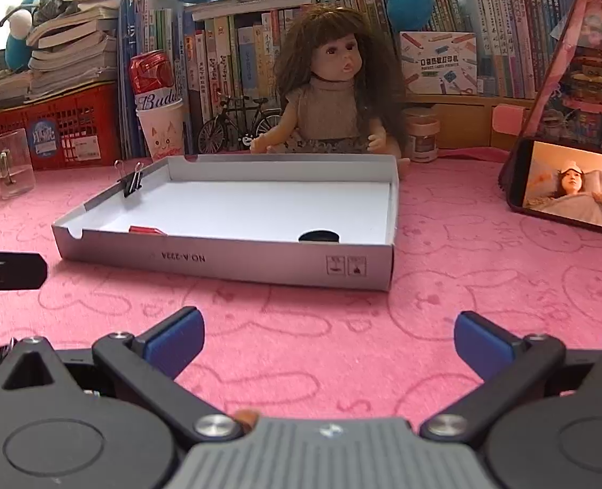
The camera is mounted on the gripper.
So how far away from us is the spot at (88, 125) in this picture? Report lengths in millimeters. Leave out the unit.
635

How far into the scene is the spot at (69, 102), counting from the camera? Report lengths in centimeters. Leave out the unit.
61.5

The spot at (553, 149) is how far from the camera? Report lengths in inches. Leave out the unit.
13.4

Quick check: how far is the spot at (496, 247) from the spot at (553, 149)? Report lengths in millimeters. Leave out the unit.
138

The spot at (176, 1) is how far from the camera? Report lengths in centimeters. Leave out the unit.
59.3

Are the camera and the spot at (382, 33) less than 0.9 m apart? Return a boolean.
True

